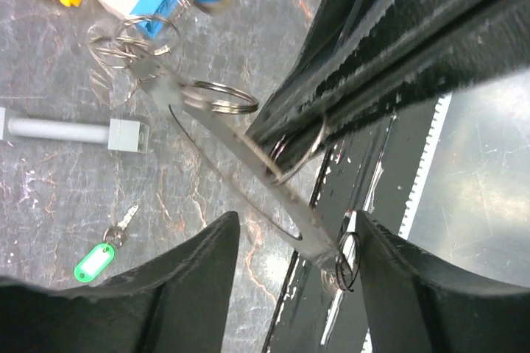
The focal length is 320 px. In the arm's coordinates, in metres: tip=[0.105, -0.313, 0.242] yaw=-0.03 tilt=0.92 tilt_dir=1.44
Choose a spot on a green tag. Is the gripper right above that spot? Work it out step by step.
Green tag: pixel (99, 257)
Spot straight below the gripper: (271, 200)
Error right in the image ~ -0.188 m
Error up in the image ~ -0.061 m
Image right, in the arm's axes = (cos(yaw), sin(yaw)) = (cos(-0.03), sin(-0.03)) = (1.000, -0.030)
Image up, in the arm's axes = (-sin(yaw), cos(yaw)) = (0.030, 1.000)
Move = error right * image right + error up * image up = -0.188 * (1.000, -0.030) + (-0.061) * (0.030, 1.000) = (-0.190, -0.055) m
New position = tip + move = (0.105, -0.313) + (-0.190, -0.055) = (-0.085, -0.368) m
Distance to move = sqrt((-0.190)**2 + (-0.055)**2) = 0.198 m
Lined up (within 0.02 m)? 0.198 >= 0.02, so no
